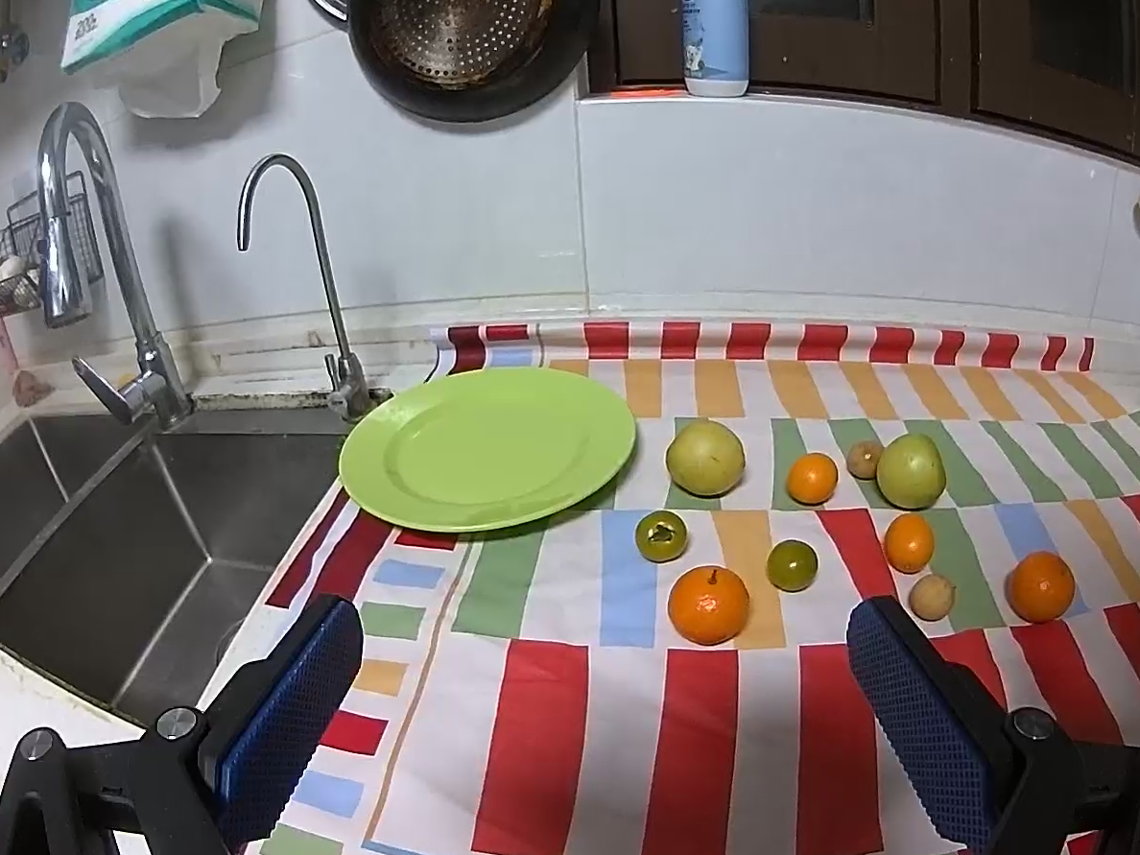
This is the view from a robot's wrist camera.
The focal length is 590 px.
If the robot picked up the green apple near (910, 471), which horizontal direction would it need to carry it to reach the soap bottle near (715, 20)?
Left.
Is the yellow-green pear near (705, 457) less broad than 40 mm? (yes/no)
No.
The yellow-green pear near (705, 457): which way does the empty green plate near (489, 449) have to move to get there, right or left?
Right.
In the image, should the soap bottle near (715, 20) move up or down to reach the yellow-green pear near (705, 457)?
Down.
